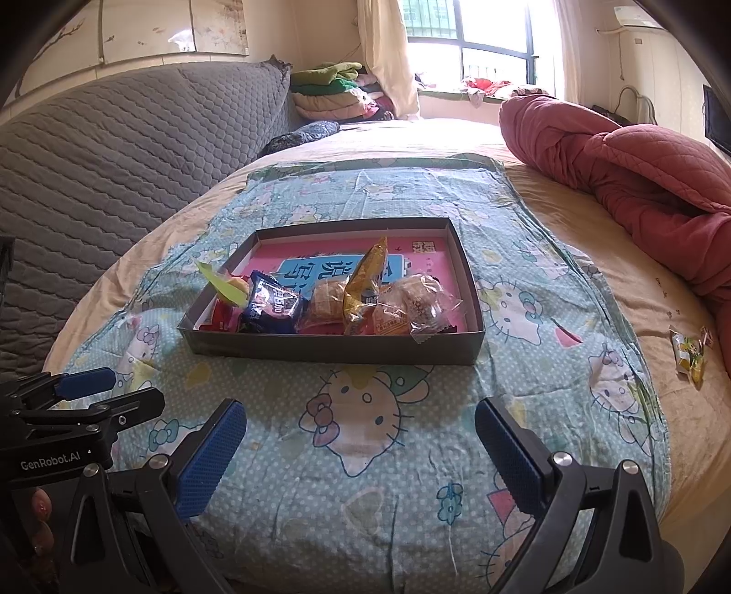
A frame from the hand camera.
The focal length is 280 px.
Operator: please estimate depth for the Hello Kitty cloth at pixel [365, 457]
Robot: Around 18.2 centimetres.
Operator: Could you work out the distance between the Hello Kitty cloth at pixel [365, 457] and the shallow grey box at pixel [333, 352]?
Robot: Close to 9.3 centimetres.
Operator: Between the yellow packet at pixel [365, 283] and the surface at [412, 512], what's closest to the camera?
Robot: The surface at [412, 512].
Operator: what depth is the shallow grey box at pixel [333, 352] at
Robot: It's roughly 23.8 centimetres from the lens.
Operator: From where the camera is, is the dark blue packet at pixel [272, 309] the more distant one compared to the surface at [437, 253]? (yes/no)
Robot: No
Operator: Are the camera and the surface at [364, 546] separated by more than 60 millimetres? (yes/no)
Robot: Yes
